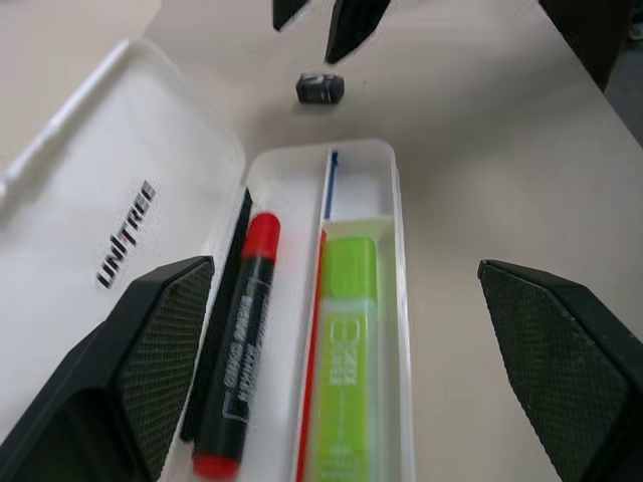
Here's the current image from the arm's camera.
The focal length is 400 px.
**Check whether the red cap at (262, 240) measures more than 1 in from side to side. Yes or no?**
No.

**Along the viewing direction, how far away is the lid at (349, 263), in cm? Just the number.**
18.3

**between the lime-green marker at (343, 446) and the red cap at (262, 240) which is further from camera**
red cap

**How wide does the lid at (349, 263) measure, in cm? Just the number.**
2.5

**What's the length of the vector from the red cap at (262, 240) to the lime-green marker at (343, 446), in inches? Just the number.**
3.9

